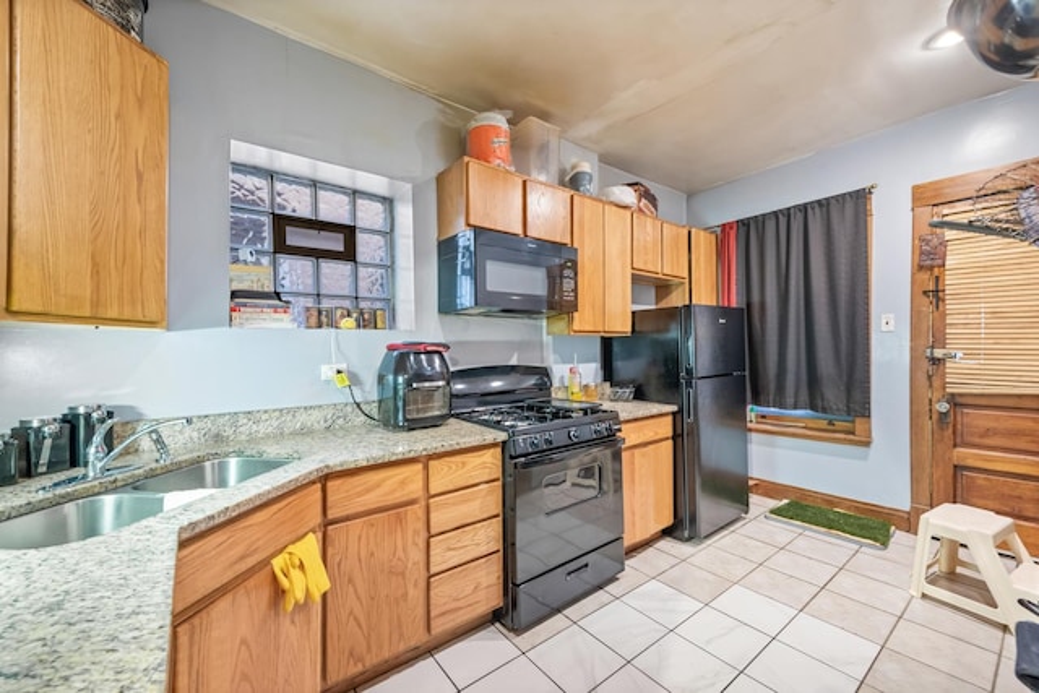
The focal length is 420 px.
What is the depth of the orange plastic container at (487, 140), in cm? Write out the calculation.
Endpoints: (493, 111), (493, 164)
Actual size ≈ 30.1 cm
Size in pixels = 164 - 111 = 53 px
Depth = focal length · actual size / size in pixels = 420 · 30.1 / 53 = 238.5 cm
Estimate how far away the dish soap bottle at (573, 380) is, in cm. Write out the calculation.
Endpoints: (574, 363), (575, 400)
Actual size ≈ 26.4 cm
Size in pixels = √((575 - 574)² + (400 - 363)²) = 37 px
Depth = focal length · actual size / size in pixels = 420 · 26.4 / 37 = 299.7 cm
